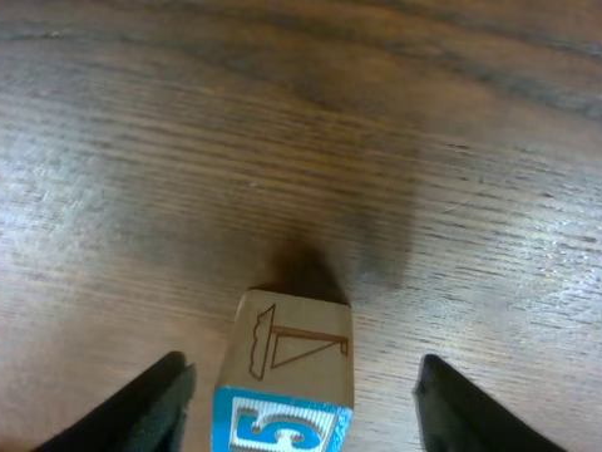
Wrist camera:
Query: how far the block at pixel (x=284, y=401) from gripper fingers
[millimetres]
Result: 11mm
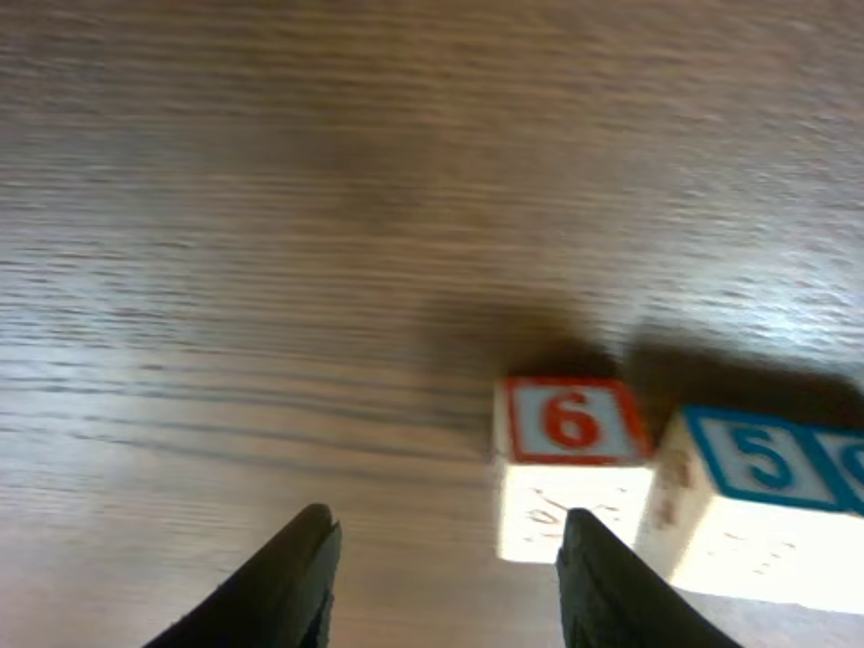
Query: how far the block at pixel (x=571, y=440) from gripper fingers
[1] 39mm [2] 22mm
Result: [1]
